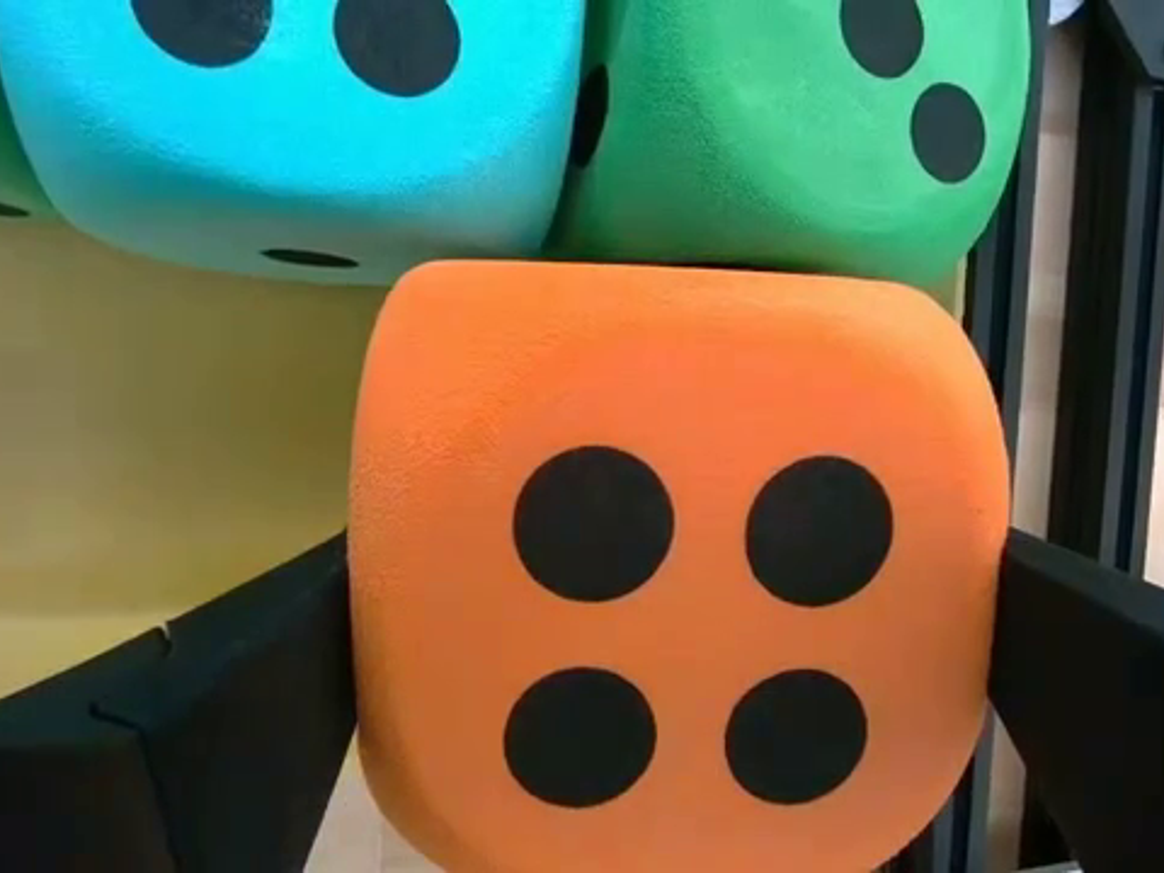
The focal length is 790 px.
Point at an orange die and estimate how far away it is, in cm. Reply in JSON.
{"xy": [677, 563], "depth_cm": 8.9}
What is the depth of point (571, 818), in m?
0.09
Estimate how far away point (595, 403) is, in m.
0.09
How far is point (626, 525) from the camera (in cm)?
8.8
